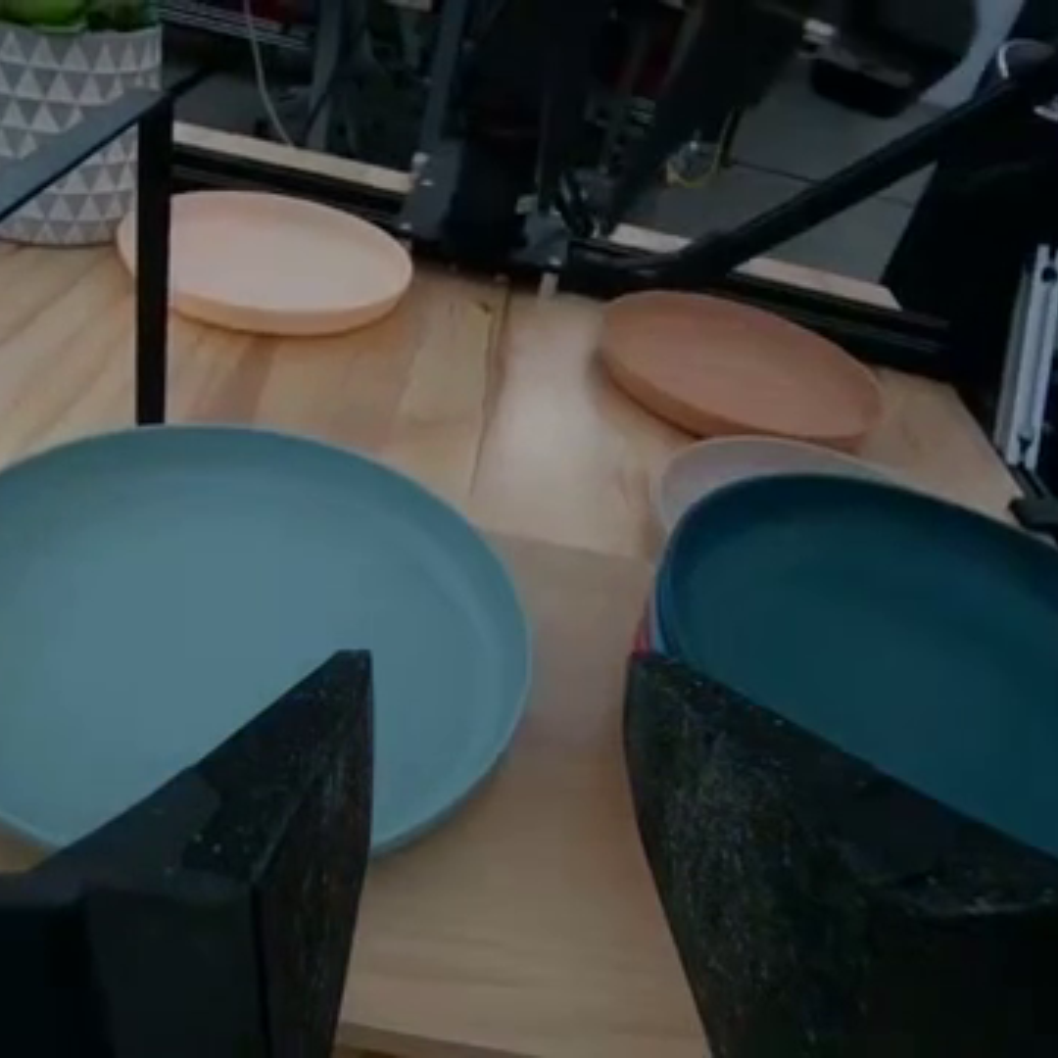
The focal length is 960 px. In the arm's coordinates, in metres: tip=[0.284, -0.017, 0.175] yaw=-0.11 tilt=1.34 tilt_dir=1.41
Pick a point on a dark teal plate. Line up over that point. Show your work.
Dark teal plate: pixel (980, 692)
Where the gripper would land: below the image
Gap right in the image ≈ 0.192 m
Gap up in the image ≈ 0.147 m
Image right, in the arm's axes = (cos(yaw), sin(yaw)) = (cos(-0.11), sin(-0.11)) = (0.994, -0.110)
Image up, in the arm's axes = (-sin(yaw), cos(yaw)) = (0.110, 0.994)
Move = gap right · image right + gap up · image up = 0.192 · (0.994, -0.110) + 0.147 · (0.110, 0.994) = (0.207, 0.125) m
New position = tip + move = (0.284, -0.017) + (0.207, 0.125) = (0.491, 0.108) m
Distance to move = √(0.207² + 0.125²) = 0.242 m
Lined up to begin with (within 0.02 m)? 0.242 ≥ 0.02, so no
